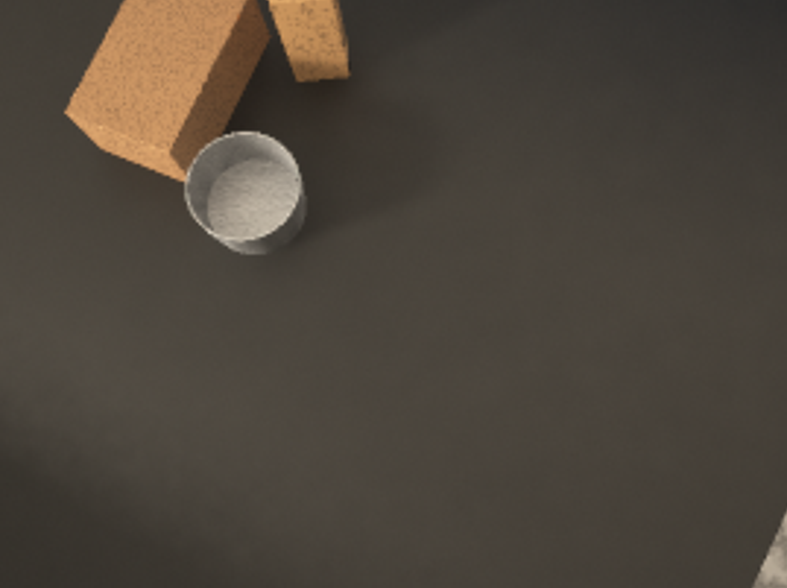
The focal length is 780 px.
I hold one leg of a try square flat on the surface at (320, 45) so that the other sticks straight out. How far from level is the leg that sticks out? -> About 0°.
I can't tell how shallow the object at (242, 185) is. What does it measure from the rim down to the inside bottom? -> About 4.2 cm.
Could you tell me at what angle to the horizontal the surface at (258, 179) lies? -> About 0°.
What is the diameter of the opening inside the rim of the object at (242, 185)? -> About 9.2 cm.
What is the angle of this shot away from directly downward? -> About 16°.
